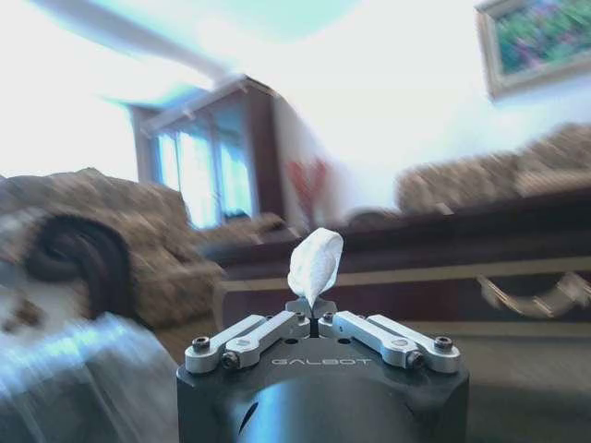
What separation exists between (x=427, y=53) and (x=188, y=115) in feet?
7.402

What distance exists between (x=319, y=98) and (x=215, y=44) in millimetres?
1154

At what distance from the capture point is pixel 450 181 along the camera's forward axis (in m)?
2.311

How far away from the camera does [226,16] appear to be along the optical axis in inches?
120.02

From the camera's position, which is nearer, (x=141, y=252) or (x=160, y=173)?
(x=141, y=252)

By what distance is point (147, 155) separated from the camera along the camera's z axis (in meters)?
4.059

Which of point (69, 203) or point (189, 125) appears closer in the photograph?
point (69, 203)

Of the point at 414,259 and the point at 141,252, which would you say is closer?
the point at 414,259

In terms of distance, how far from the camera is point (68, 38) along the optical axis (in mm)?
2765

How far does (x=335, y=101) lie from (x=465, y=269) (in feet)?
9.221

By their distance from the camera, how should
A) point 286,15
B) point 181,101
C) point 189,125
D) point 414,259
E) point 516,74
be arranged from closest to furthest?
1. point 414,259
2. point 516,74
3. point 286,15
4. point 189,125
5. point 181,101

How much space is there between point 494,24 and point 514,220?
8.414 ft

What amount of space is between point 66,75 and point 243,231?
2.822 metres

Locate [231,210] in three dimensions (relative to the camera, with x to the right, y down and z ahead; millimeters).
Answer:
(-557, -125, 3370)

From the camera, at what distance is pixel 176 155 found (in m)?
3.748

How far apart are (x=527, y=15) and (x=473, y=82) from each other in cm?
48.5

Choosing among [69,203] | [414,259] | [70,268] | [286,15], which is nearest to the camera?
[414,259]

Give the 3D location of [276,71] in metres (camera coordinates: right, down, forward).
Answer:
(-0.143, -1.498, 3.526)

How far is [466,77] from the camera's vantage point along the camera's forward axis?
253.9cm

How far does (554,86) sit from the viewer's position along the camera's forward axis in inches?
88.42

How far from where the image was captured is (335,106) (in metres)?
3.140

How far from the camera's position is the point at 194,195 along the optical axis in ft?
11.841

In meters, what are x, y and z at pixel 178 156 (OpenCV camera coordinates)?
(-1.167, -0.705, 3.742)
